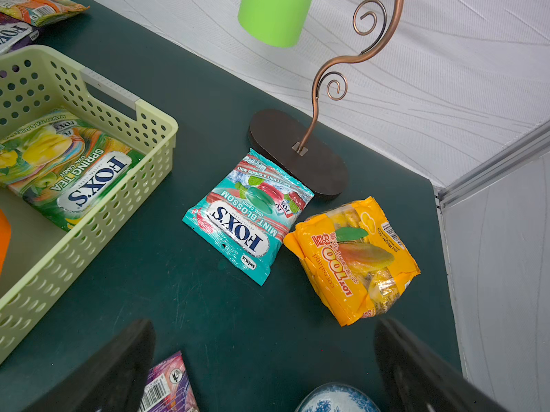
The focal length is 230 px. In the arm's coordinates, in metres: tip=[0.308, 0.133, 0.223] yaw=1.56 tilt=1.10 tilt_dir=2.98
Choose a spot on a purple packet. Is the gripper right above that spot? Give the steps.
Purple packet: pixel (167, 392)
Going straight down, the gripper lands at: (207, 359)
Error right in the picture ≈ -0.036 m
Error up in the picture ≈ -0.026 m
Picture right, in the arm's axes = (cos(yaw), sin(yaw)) = (cos(1.56), sin(1.56)) = (0.011, 1.000)
Picture up, in the arm's axes = (-sin(yaw), cos(yaw)) = (-1.000, 0.011)
Move = error right × picture right + error up × picture up = -0.036 × (0.011, 1.000) + (-0.026) × (-1.000, 0.011) = (0.026, -0.036) m
Goal = tip + move = (0.308, 0.133) + (0.026, -0.036) = (0.334, 0.097) m
Length of the move = √(0.026² + (-0.036)²) = 0.044 m
Lined up (within 0.02 m)? 0.044 ≥ 0.02, so no
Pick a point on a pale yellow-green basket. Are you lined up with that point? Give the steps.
Pale yellow-green basket: pixel (48, 76)
Going straight down, the gripper lands at: (207, 359)
Error right in the picture ≈ -0.258 m
Error up in the picture ≈ 0.284 m
Picture right, in the arm's axes = (cos(yaw), sin(yaw)) = (cos(1.56), sin(1.56)) = (0.011, 1.000)
Picture up, in the arm's axes = (-sin(yaw), cos(yaw)) = (-1.000, 0.011)
Move = error right × picture right + error up × picture up = -0.258 × (0.011, 1.000) + 0.284 × (-1.000, 0.011) = (-0.287, -0.255) m
Goal = tip + move = (0.308, 0.133) + (-0.287, -0.255) = (0.021, -0.122) m
Length of the move = √((-0.287)² + (-0.255)²) = 0.384 m
Lined up (within 0.02 m)? 0.384 ≥ 0.02, so no
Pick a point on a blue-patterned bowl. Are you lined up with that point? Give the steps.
Blue-patterned bowl: pixel (334, 397)
Going straight down, the gripper lands at: (207, 359)
Error right in the picture ≈ 0.133 m
Error up in the picture ≈ -0.029 m
Picture right, in the arm's axes = (cos(yaw), sin(yaw)) = (cos(1.56), sin(1.56)) = (0.011, 1.000)
Picture up, in the arm's axes = (-sin(yaw), cos(yaw)) = (-1.000, 0.011)
Move = error right × picture right + error up × picture up = 0.133 × (0.011, 1.000) + (-0.029) × (-1.000, 0.011) = (0.030, 0.133) m
Goal = tip + move = (0.308, 0.133) + (0.030, 0.133) = (0.338, 0.266) m
Length of the move = √(0.030² + 0.133²) = 0.136 m
Lined up (within 0.02 m)? 0.136 ≥ 0.02, so no
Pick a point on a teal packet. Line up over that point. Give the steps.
Teal packet: pixel (245, 216)
Going straight down, the gripper lands at: (207, 359)
Error right in the picture ≈ 0.029 m
Error up in the picture ≈ 0.166 m
Picture right, in the arm's axes = (cos(yaw), sin(yaw)) = (cos(1.56), sin(1.56)) = (0.011, 1.000)
Picture up, in the arm's axes = (-sin(yaw), cos(yaw)) = (-1.000, 0.011)
Move = error right × picture right + error up × picture up = 0.029 × (0.011, 1.000) + 0.166 × (-1.000, 0.011) = (-0.166, 0.031) m
Goal = tip + move = (0.308, 0.133) + (-0.166, 0.031) = (0.142, 0.164) m
Length of the move = √((-0.166)² + 0.031²) = 0.169 m
Already lined up (within 0.02 m)? 0.169 ≥ 0.02, so no
